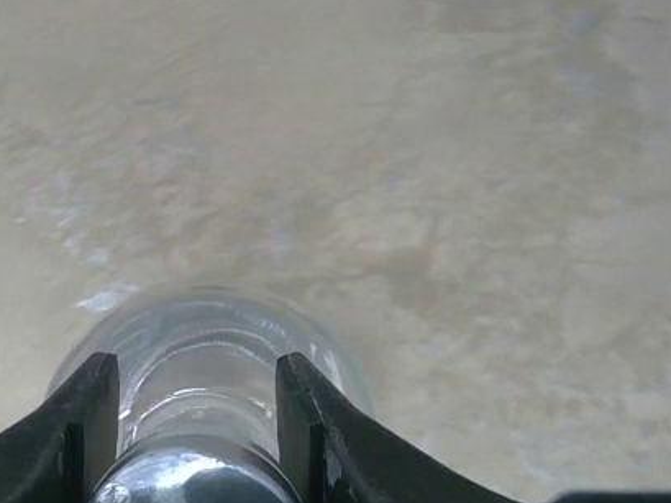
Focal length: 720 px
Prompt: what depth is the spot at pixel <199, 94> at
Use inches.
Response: 12.9 in

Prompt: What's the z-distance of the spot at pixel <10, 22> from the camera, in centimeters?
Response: 32.5 cm

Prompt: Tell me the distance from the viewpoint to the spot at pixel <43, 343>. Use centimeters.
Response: 31.2 cm

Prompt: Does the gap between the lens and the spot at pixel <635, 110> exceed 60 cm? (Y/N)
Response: N

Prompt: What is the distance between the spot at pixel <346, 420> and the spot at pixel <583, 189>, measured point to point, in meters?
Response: 0.260 m

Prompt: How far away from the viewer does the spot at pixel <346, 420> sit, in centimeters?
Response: 10.4 cm

